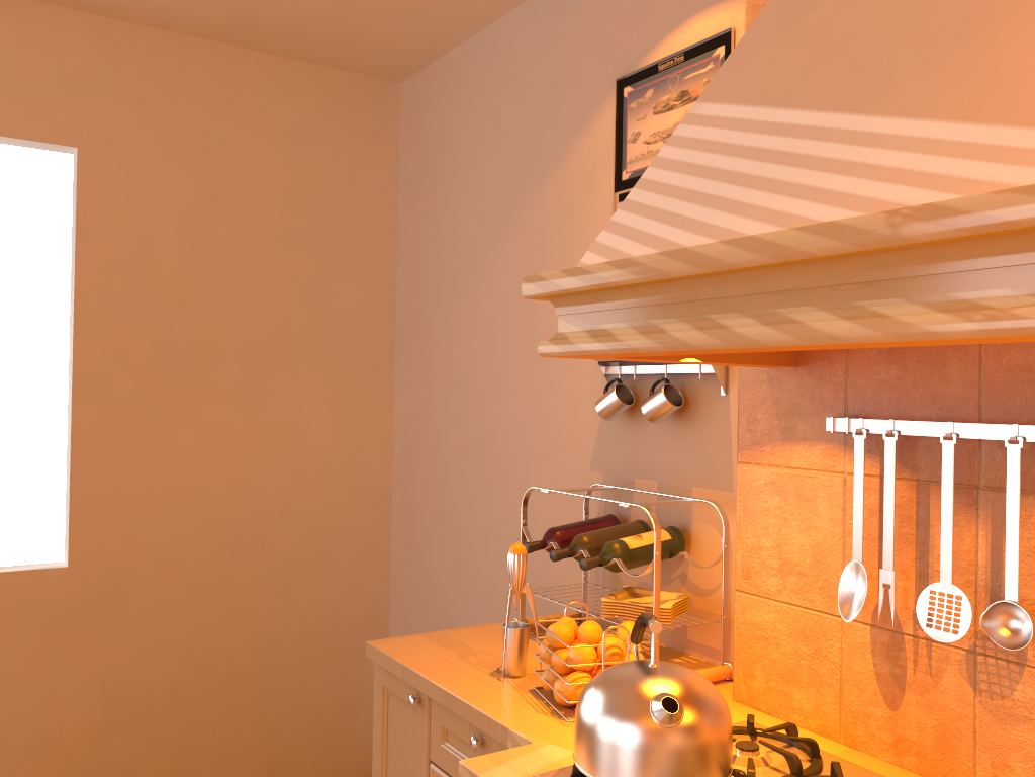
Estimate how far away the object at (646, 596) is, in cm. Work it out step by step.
Endpoints: (604, 596), (689, 601)
True span ≈ 18.9 cm
Span in pixels = √((689 - 604)² + (601 - 596)²) = 85 px
Focal length ≈ 900 px
Distance from the camera = focal length · true span / span in pixels = 900 · 18.9 / 85 = 200.1 cm
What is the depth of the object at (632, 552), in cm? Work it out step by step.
Endpoints: (579, 566), (684, 538)
True span ≈ 24.9 cm
Span in pixels = √((684 - 579)² + (566 - 538)²) = 109 px
Distance from the camera = focal length · true span / span in pixels = 900 · 24.9 / 109 = 205.6 cm
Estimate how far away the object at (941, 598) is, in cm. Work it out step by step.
Endpoints: (942, 435), (959, 639)
True span ≈ 31.5 cm
Span in pixels = √((959 - 942)² + (639 - 435)²) = 205 px
Distance from the camera = focal length · true span / span in pixels = 900 · 31.5 / 205 = 138.3 cm
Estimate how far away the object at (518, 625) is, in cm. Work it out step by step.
Endpoints: (522, 542), (517, 677)
True span ≈ 29.3 cm
Span in pixels = √((522 - 517)² + (677 - 542)²) = 135 px
Distance from the camera = focal length · true span / span in pixels = 900 · 29.3 / 135 = 195.3 cm
